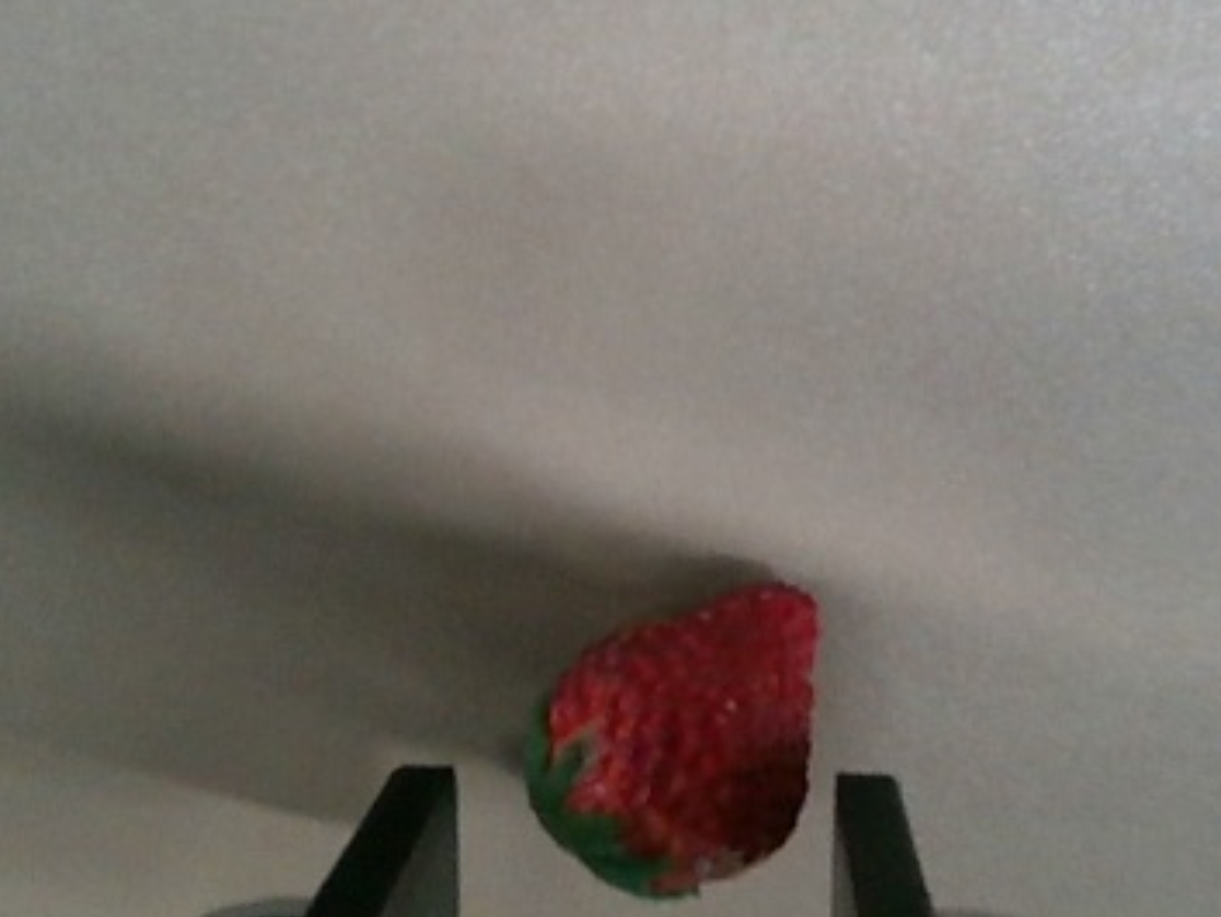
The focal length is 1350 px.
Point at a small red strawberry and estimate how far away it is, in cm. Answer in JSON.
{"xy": [665, 756], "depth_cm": 14.7}
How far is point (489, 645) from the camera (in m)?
0.163
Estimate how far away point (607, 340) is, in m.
0.152
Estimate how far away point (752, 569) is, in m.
0.163
